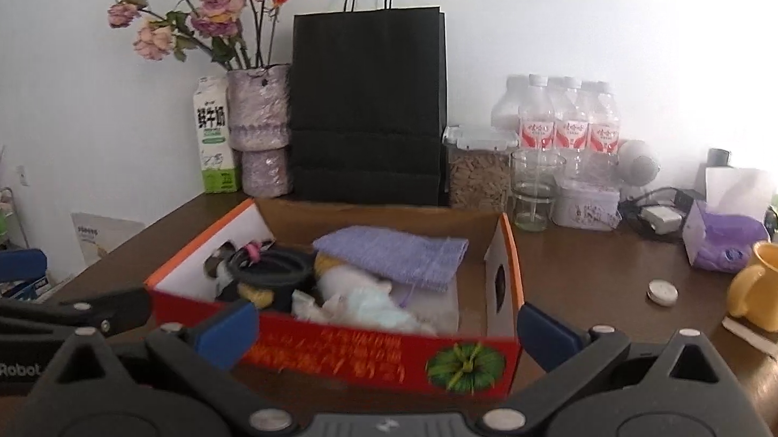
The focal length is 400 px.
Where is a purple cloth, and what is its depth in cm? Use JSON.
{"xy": [403, 258], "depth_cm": 39.7}
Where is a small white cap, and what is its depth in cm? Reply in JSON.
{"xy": [662, 292], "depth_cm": 38.7}
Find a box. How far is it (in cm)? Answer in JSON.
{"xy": [219, 171], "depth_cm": 74.2}
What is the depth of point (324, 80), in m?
0.623
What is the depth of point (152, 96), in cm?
82.9
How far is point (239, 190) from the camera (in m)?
0.763
